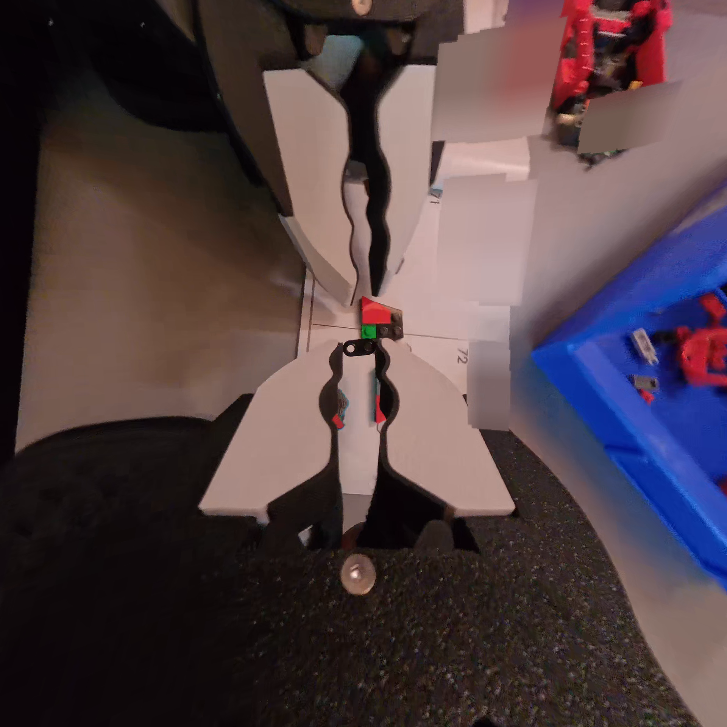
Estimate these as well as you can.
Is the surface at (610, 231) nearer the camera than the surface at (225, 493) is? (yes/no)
No.
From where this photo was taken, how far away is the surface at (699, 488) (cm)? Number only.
13.5
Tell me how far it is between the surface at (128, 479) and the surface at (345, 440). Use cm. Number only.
10.5
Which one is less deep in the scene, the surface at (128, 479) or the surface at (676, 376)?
surface at (128, 479)
